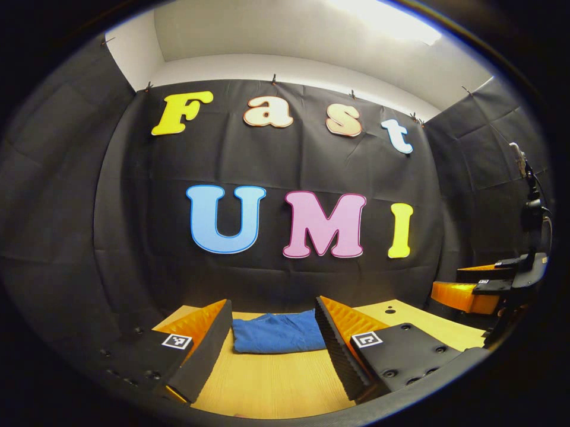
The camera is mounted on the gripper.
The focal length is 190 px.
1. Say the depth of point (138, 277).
64.9 centimeters
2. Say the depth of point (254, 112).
80.5 centimeters
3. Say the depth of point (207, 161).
75.9 centimeters
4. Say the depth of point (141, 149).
71.2 centimeters
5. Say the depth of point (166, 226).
71.6 centimeters
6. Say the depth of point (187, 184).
74.1 centimeters
